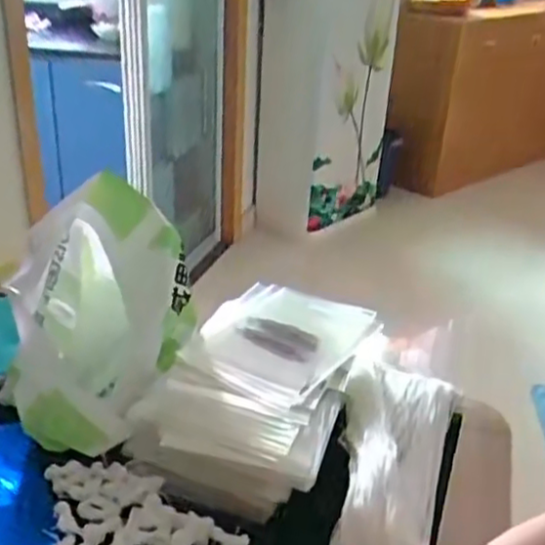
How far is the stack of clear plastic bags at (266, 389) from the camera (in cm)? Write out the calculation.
Opposite edges: (288, 289), (199, 503)
Real size ≈ 22.0 cm
Size in pixels = √((288 - 199)² + (503 - 289)²) = 232 px
Focal length ≈ 700 px
Distance from the camera = focal length · real size / size in pixels = 700 · 22.0 / 232 = 66.4 cm
